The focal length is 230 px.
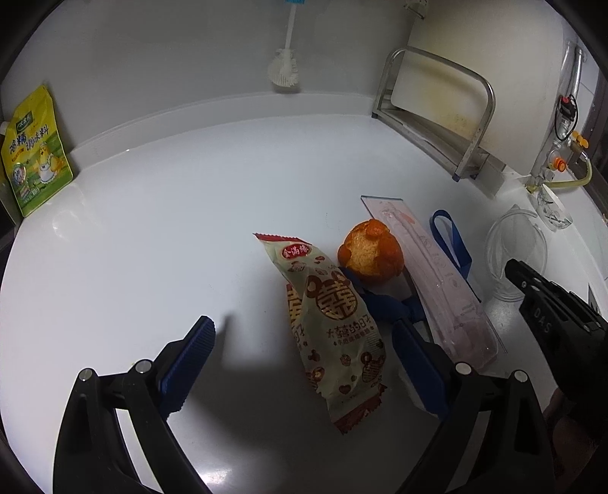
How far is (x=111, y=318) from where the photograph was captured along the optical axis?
0.381ft

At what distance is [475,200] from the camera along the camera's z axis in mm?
264

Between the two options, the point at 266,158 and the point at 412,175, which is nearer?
the point at 266,158

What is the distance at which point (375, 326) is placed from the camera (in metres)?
0.11

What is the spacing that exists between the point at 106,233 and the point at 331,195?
0.720 ft

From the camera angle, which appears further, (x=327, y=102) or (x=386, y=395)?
(x=327, y=102)

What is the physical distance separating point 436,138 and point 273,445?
1.433ft

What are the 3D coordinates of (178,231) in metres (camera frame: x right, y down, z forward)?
(-0.102, -0.020, 0.168)

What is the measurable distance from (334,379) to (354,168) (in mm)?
226

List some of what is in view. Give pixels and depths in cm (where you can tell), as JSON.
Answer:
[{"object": "container", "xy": [516, 250]}, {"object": "clear toothbrush package", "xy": [444, 288]}, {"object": "blue strap", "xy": [452, 243], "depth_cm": 19.9}, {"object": "yellow seasoning bag", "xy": [34, 151]}, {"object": "snack wrapper", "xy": [334, 323], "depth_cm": 10.7}, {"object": "white counter", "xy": [151, 247], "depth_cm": 15.6}]

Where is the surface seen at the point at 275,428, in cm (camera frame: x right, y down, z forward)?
(-1.5, 9.2, 9.8)

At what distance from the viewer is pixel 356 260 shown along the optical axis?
141 mm

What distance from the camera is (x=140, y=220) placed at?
170mm

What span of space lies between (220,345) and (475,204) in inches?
13.47

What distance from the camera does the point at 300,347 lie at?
115 mm

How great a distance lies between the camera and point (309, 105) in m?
0.33

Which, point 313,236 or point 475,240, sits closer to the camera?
point 313,236

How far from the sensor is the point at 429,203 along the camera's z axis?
0.23 m
